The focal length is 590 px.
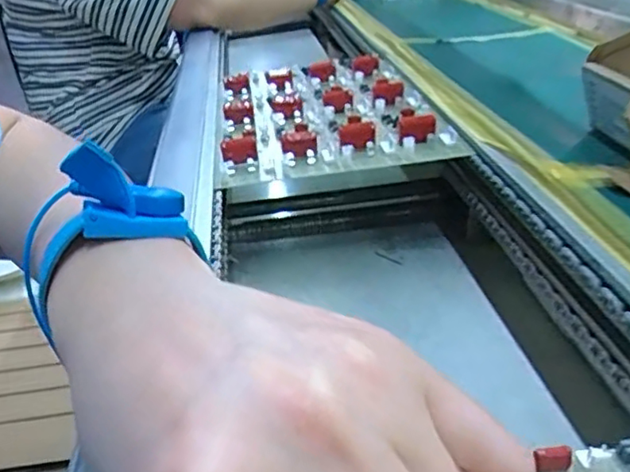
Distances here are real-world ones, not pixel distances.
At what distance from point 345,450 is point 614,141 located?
0.383 meters

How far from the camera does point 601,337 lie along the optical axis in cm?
29.6

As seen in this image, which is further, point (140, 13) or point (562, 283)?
point (140, 13)

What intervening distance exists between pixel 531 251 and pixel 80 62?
92.9cm

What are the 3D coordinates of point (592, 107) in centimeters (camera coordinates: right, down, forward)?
(18.3, -8.5, 42.2)

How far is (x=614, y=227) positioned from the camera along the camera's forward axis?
0.310 metres

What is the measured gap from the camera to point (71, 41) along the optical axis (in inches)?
40.03

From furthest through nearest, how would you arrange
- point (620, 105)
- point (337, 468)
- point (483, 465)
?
point (620, 105)
point (483, 465)
point (337, 468)

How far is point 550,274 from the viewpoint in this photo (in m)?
0.341

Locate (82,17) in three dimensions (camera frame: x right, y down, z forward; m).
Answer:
(-0.390, -0.363, 0.973)

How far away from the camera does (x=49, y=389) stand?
1.858 ft

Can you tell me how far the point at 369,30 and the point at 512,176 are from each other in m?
0.484

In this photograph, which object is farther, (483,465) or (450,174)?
(450,174)

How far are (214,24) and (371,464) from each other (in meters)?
0.913

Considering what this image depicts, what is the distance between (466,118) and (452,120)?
1.5 centimetres

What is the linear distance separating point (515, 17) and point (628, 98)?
0.524m

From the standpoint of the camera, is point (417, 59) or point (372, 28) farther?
point (372, 28)

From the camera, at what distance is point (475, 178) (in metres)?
0.440

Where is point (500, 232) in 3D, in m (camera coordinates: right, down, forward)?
(0.120, -0.001, 0.404)

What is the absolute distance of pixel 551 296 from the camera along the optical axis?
0.343 m

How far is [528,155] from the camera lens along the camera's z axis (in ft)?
1.286

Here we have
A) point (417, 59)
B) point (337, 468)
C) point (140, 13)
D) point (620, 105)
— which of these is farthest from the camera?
point (140, 13)

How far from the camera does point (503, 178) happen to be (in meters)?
0.397
